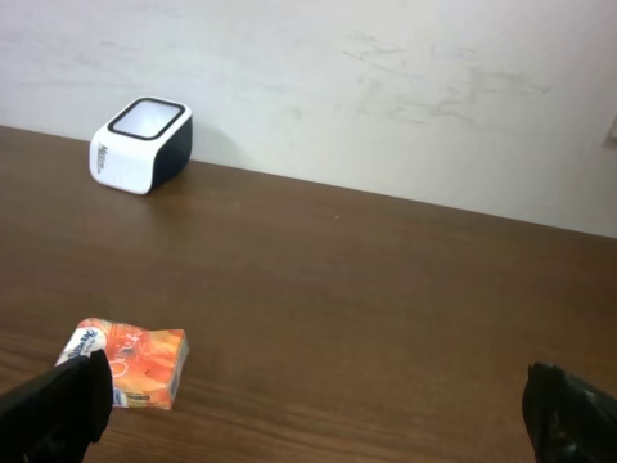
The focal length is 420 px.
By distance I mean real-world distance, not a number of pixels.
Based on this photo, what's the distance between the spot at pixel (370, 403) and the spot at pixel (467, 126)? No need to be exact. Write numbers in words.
sixteen inches
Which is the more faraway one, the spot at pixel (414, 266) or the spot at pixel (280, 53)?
the spot at pixel (280, 53)
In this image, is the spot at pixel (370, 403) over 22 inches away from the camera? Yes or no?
no
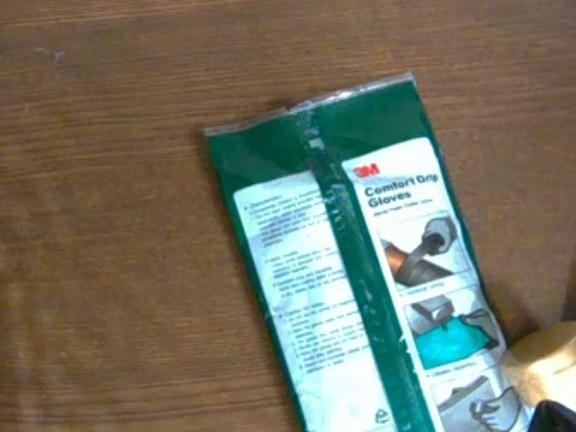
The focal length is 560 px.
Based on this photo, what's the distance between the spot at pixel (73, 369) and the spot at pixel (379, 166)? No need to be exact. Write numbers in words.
nine inches
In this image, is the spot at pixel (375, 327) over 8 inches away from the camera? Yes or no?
yes
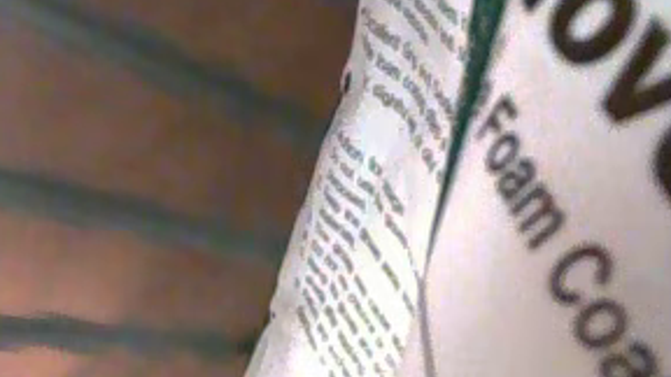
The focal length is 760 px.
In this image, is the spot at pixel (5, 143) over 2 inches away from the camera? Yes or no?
yes
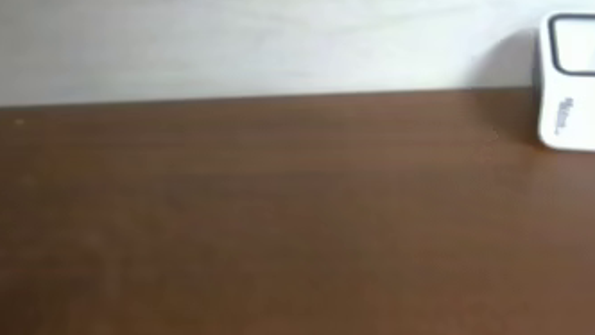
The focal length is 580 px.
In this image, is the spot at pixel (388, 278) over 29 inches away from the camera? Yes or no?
no
